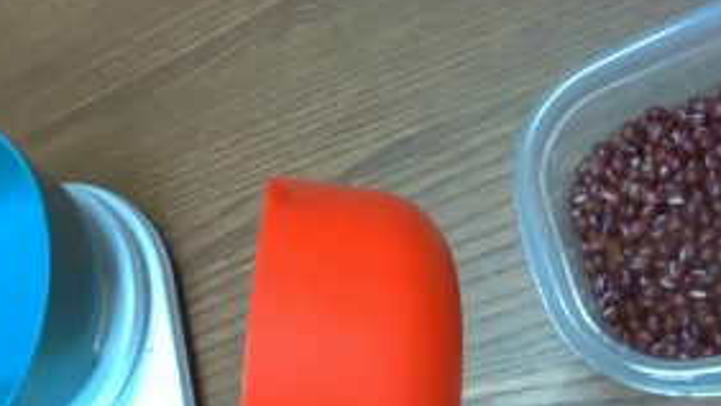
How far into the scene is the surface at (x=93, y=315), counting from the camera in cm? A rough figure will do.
approx. 36 centimetres
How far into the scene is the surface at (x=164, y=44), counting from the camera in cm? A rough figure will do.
approx. 47 centimetres
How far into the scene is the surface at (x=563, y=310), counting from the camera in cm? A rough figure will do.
approx. 28 centimetres
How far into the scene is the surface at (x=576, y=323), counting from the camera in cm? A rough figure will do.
approx. 27 centimetres
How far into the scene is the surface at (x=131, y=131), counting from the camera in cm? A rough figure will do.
approx. 46 centimetres
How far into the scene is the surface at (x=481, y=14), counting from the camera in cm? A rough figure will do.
approx. 40 centimetres
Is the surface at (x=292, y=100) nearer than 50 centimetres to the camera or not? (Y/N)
Y
